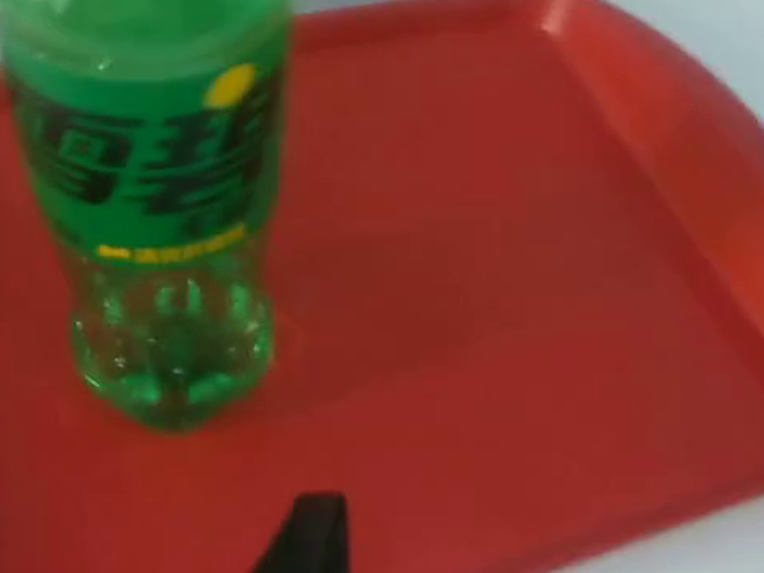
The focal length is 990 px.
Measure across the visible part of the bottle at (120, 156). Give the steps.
Physical size ≈ 5.7 cm
Edges: (24, 156), (278, 156)
Apparent size = 278 - 24 = 254 px
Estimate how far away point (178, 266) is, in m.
0.24
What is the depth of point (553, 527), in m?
0.31
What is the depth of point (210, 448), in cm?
31.7
